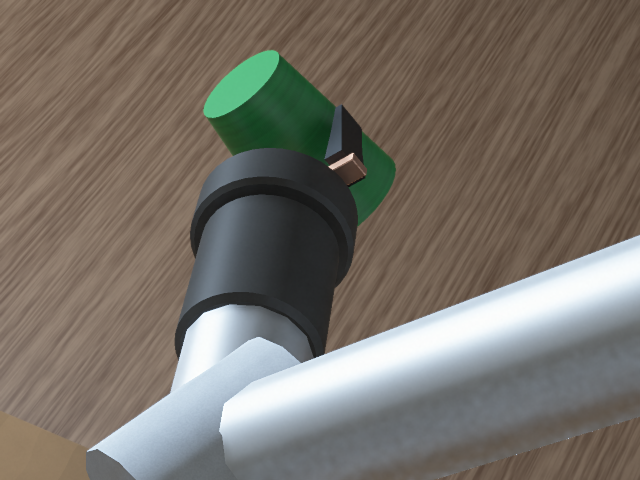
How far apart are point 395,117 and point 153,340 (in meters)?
0.643

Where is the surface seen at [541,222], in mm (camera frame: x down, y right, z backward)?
(-29, 369, -2527)

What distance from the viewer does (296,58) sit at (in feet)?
9.294

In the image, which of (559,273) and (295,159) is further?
(295,159)

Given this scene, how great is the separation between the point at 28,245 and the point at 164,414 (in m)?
1.978

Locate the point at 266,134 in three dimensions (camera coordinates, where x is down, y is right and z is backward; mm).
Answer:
(-53, -27, -766)

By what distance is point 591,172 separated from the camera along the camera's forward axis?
2605 millimetres

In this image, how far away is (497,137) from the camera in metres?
2.671

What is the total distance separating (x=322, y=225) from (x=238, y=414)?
0.498ft

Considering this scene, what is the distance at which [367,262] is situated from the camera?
2.477m

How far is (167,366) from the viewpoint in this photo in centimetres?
234.0

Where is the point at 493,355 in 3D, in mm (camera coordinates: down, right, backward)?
(39, 59, -514)

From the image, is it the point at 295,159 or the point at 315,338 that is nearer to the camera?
the point at 315,338

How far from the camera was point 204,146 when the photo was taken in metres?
2.676

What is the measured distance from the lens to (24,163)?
2.659 m

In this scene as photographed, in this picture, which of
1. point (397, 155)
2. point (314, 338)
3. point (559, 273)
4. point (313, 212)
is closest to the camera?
point (559, 273)

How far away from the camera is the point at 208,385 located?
0.601 meters

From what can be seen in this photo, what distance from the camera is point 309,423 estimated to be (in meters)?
0.556

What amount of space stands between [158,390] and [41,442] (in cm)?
120.2

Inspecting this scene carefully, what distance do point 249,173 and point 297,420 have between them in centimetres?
18.3

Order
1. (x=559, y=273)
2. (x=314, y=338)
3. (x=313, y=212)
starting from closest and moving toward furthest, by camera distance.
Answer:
(x=559, y=273)
(x=314, y=338)
(x=313, y=212)

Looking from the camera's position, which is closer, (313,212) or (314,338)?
(314,338)

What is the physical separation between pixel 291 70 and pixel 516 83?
2.037 m
